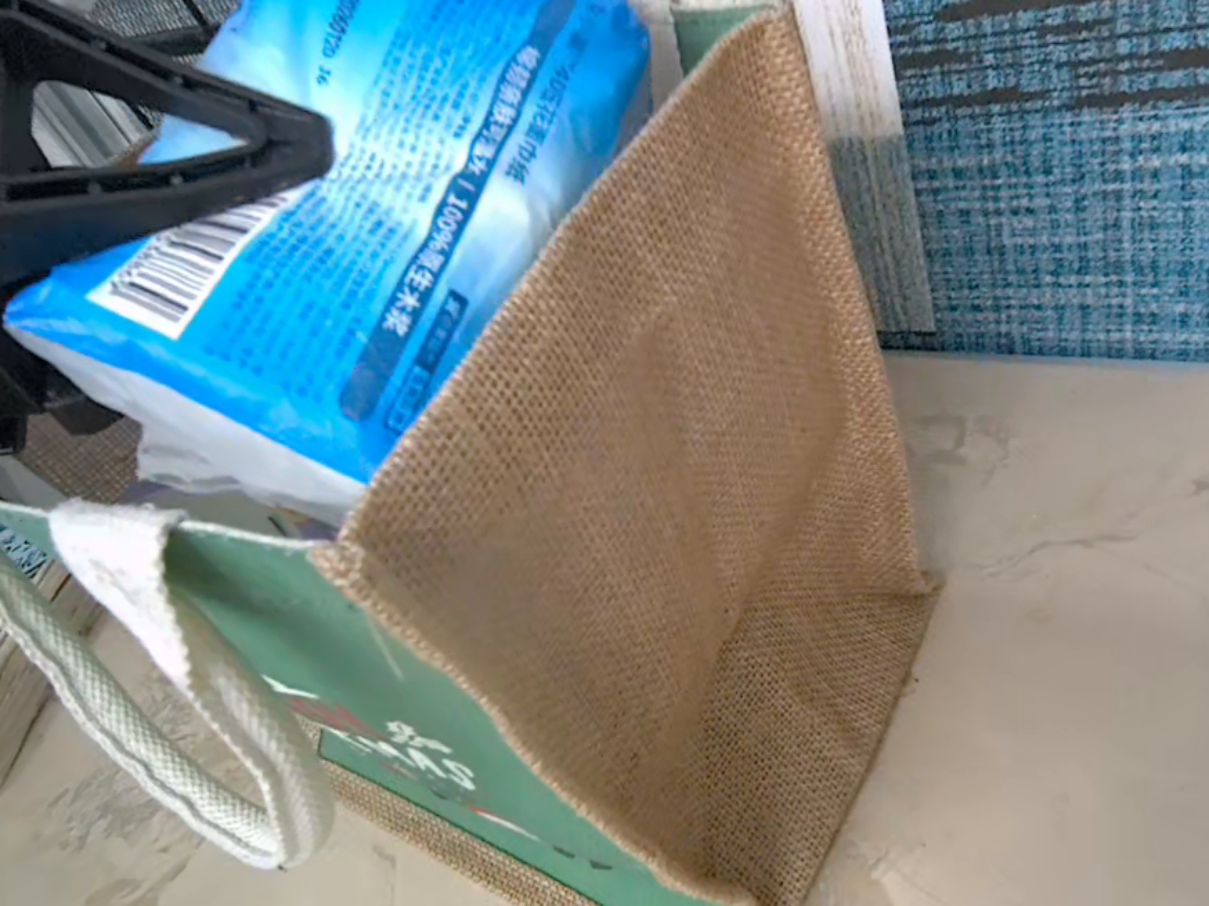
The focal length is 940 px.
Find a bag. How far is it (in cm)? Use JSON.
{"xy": [587, 656], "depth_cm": 22.6}
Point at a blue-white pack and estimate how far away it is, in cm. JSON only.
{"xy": [274, 328], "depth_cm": 20.0}
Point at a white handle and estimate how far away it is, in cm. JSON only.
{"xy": [107, 541], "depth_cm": 17.9}
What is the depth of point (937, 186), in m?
0.468
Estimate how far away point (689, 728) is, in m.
0.290
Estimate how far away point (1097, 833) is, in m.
0.314
